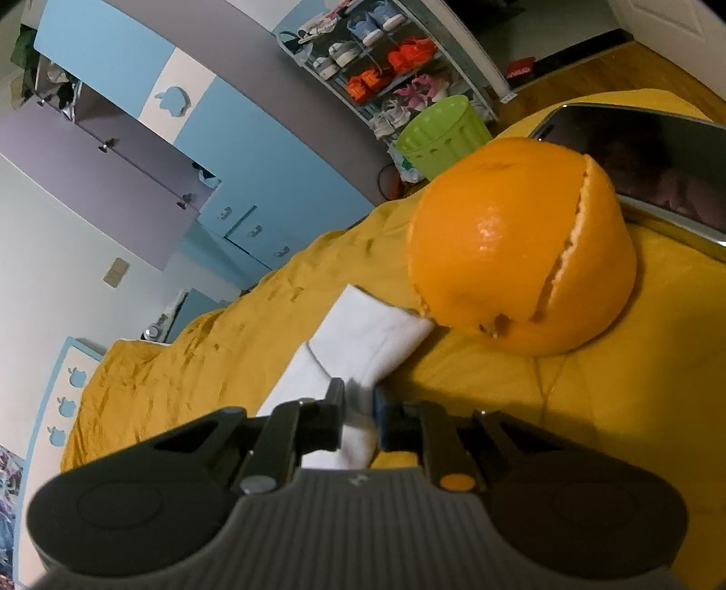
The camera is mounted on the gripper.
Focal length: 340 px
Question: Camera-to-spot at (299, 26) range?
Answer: about 1088 mm

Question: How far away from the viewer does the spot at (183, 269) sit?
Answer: about 1855 mm

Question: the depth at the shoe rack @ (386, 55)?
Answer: about 1038 mm

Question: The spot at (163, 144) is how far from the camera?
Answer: about 1440 mm

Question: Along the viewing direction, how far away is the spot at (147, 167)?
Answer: about 1377 mm

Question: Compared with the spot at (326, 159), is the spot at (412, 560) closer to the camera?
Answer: yes

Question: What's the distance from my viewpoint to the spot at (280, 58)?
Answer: about 1088 mm

